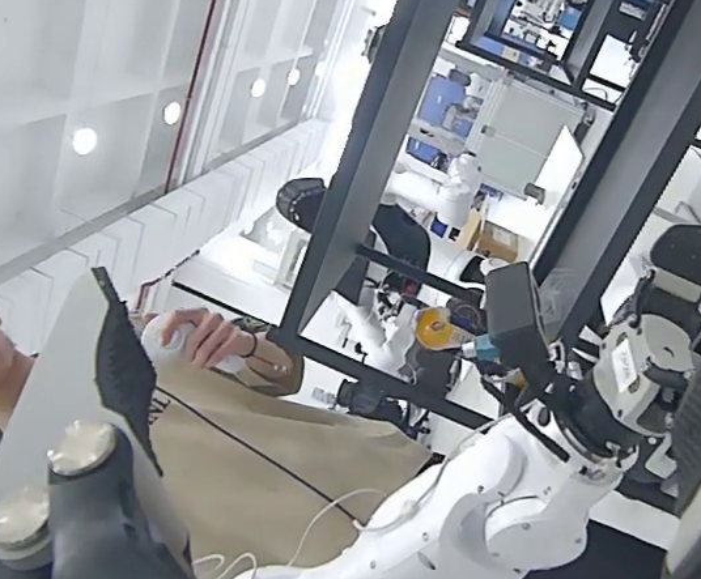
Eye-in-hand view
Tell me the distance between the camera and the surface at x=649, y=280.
0.407 m

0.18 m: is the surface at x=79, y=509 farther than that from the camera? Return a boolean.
False

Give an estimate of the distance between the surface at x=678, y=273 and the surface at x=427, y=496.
0.265 m

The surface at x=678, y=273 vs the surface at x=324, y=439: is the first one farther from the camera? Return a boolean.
False

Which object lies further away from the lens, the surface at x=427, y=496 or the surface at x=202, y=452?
The surface at x=202, y=452

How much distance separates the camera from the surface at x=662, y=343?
0.389 m

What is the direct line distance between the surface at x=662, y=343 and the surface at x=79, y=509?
0.381 m

